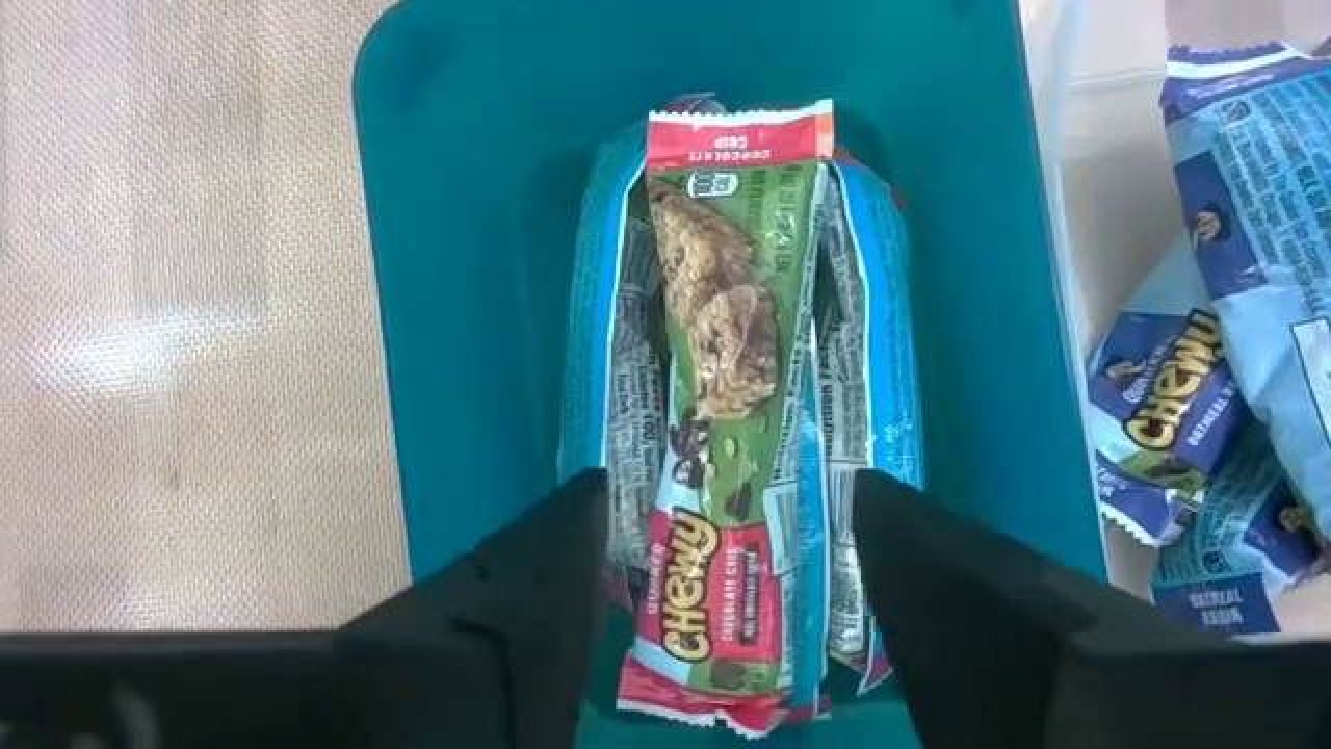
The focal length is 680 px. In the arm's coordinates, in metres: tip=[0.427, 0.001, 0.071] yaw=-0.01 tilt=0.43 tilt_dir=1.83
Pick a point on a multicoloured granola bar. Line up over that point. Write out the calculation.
Multicoloured granola bar: at (718, 396)
Going straight down, the gripper lands at: (736, 473)
Gap right in the picture ≈ -0.004 m
Gap up in the picture ≈ 0.017 m
Picture right, in the arm's axes = (cos(yaw), sin(yaw)) = (cos(-0.01), sin(-0.01)) = (1.000, -0.010)
Picture up, in the arm's axes = (-sin(yaw), cos(yaw)) = (0.010, 1.000)
Move = gap right * picture right + gap up * picture up = -0.004 * (1.000, -0.010) + 0.017 * (0.010, 1.000) = (-0.004, 0.017) m
Goal = tip + move = (0.427, 0.001) + (-0.004, 0.017) = (0.423, 0.018) m
Length of the move = sqrt((-0.004)^2 + 0.017^2) = 0.017 m
Lined up before moving (within 0.02 m)? 0.017 < 0.02, so yes
